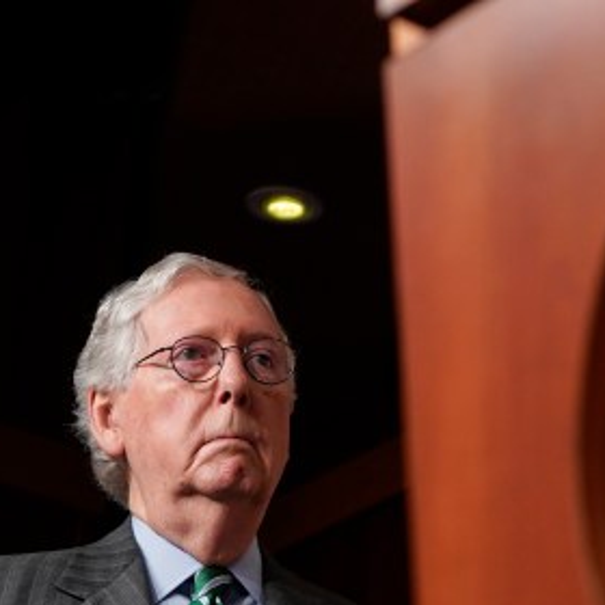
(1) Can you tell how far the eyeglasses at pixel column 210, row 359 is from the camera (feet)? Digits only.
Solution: 10.0
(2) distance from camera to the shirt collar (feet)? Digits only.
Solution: 9.8
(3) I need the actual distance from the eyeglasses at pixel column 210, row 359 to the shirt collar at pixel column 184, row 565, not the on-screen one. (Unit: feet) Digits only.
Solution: 0.7
